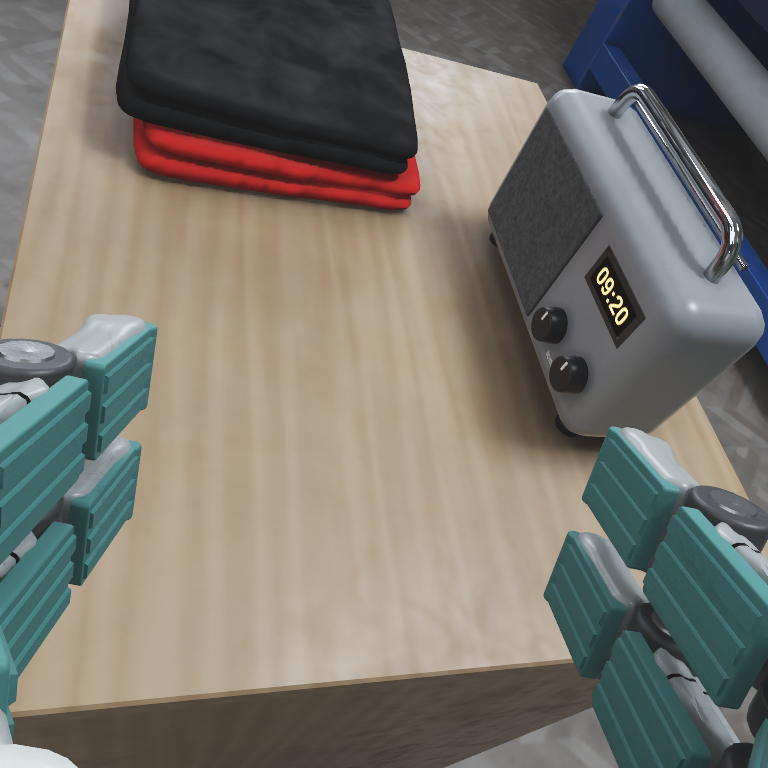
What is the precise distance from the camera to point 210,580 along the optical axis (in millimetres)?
373

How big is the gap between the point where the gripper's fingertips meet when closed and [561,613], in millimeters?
54

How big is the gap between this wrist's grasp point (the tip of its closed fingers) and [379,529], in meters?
0.29

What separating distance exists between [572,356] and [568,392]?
0.03 meters

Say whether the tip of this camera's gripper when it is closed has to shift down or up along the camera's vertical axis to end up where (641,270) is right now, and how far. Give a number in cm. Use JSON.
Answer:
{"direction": "up", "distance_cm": 9.6}

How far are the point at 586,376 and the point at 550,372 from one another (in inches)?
1.09

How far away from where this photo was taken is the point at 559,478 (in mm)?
502

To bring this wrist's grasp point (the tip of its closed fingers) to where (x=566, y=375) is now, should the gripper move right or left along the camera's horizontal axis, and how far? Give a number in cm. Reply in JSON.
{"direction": "right", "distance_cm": 13.2}

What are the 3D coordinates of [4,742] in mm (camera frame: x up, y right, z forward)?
(-29, -31, 56)

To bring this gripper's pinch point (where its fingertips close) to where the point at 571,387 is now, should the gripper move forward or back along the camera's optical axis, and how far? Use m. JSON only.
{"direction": "forward", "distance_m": 0.331}

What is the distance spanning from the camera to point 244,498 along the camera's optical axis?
1.341 ft

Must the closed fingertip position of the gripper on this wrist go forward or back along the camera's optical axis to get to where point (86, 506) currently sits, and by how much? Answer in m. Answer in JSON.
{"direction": "back", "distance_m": 0.021}

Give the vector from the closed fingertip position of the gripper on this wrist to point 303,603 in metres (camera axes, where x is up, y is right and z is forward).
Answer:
(-0.101, -0.042, 0.236)

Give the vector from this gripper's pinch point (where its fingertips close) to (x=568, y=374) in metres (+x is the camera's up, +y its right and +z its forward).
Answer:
(0.029, 0.133, 0.327)

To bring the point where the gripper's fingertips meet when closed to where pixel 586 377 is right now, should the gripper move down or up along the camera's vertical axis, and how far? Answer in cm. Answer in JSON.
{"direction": "up", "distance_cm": 2.7}

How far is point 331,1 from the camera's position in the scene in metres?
0.68

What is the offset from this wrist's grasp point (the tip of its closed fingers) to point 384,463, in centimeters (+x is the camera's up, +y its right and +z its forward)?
(-3.1, 0.4, 31.1)

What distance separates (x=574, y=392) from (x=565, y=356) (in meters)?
0.03

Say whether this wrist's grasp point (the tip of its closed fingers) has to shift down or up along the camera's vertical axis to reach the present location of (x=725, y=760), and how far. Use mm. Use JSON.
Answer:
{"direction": "down", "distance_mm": 35}

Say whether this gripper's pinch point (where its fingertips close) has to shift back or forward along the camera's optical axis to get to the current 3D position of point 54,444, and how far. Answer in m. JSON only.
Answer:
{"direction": "back", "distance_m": 0.045}
